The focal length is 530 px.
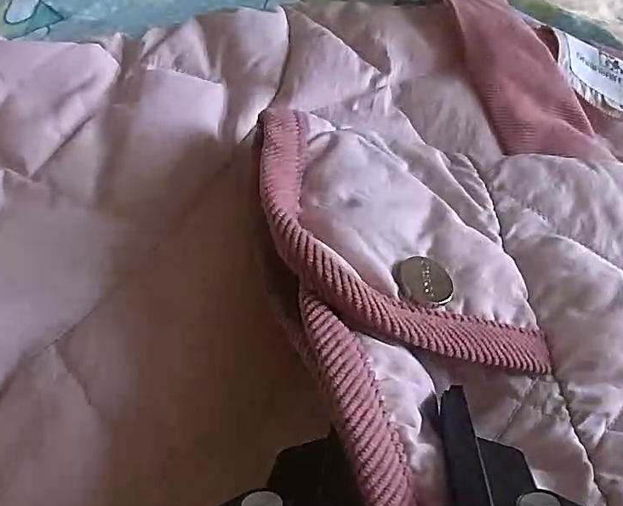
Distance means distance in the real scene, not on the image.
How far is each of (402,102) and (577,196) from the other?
79 millimetres

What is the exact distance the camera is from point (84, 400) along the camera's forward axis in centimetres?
11.2

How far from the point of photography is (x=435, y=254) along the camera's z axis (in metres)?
0.13

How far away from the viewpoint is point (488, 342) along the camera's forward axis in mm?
115

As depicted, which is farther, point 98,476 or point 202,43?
point 202,43

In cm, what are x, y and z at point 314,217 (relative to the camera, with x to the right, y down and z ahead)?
(0.1, -0.8, 12.3)

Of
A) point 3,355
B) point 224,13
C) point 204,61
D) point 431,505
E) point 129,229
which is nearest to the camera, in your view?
point 431,505

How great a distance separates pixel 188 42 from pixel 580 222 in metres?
0.17

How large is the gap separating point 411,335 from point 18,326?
96 mm

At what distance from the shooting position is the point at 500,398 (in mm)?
114

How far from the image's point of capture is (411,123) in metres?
0.20

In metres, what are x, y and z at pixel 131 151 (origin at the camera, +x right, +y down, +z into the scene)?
(-0.057, -0.032, 0.156)

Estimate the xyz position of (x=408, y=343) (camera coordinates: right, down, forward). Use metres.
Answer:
(0.021, 0.019, 0.110)

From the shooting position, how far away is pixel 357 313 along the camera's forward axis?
109 millimetres

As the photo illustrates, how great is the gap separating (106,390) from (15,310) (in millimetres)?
32

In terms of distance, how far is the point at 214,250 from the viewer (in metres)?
0.14

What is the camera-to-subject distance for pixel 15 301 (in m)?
0.12

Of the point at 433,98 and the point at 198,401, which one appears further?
the point at 433,98

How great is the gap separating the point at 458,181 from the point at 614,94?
180mm

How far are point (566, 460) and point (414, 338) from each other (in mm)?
48

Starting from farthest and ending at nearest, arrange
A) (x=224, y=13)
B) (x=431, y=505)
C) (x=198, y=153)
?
(x=224, y=13)
(x=198, y=153)
(x=431, y=505)

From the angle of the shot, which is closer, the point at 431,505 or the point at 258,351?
the point at 431,505

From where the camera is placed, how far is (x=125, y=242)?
0.455 ft
